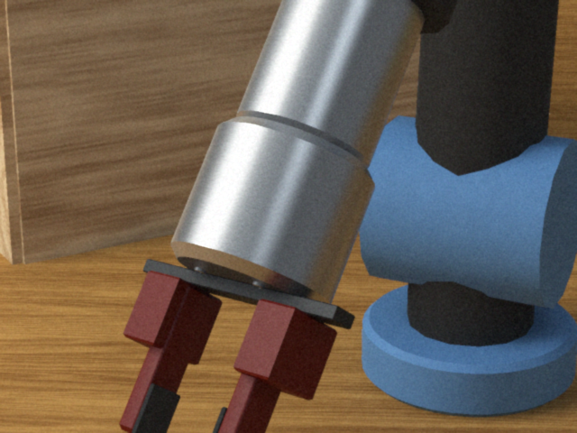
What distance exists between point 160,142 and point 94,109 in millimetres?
61

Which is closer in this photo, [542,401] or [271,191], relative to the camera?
[271,191]

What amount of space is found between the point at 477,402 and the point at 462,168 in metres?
0.14

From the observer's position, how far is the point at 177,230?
0.64 meters

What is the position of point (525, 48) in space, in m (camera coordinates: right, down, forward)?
(0.135, -0.096, 0.895)

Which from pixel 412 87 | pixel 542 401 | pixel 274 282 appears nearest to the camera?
pixel 274 282

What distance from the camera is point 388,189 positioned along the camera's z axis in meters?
0.93

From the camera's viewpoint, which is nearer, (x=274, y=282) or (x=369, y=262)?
(x=274, y=282)

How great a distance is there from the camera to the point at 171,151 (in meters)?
1.19

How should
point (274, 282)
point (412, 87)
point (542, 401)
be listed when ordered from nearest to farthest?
point (274, 282) → point (542, 401) → point (412, 87)

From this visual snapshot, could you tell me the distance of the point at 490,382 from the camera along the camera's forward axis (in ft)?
3.04

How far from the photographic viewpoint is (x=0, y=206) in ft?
3.79

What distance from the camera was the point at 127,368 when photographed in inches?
39.38

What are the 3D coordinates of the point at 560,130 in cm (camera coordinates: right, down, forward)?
(24.9, -7.9, 144.3)

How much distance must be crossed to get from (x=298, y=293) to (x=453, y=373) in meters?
0.33

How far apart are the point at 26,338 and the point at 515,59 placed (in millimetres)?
376

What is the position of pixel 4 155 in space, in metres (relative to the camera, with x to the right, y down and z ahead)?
(-0.203, -0.043, 1.124)

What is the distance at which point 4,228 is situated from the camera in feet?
3.79

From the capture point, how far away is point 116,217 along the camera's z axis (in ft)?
3.87

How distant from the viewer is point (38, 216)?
114.9 centimetres

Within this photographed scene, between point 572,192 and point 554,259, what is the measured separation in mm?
45

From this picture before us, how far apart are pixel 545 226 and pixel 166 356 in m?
0.33
